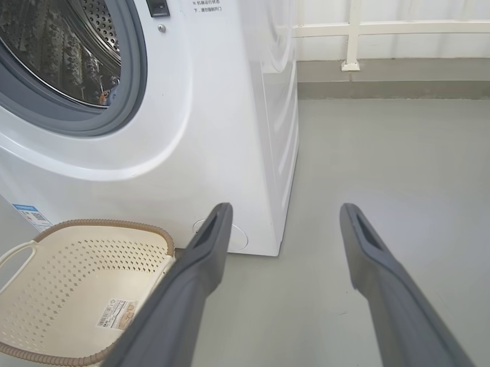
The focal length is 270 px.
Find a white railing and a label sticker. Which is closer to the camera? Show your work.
White railing: at (352, 29), depth ≈ 99.3 cm
Label sticker: at (115, 319), depth ≈ 49.8 cm
Compare the depths: 49.8 < 99.3
Closer: label sticker
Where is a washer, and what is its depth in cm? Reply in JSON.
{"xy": [54, 66], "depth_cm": 54.0}
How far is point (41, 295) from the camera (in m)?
0.484
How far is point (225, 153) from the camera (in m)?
0.389
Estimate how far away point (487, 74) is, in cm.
99.7
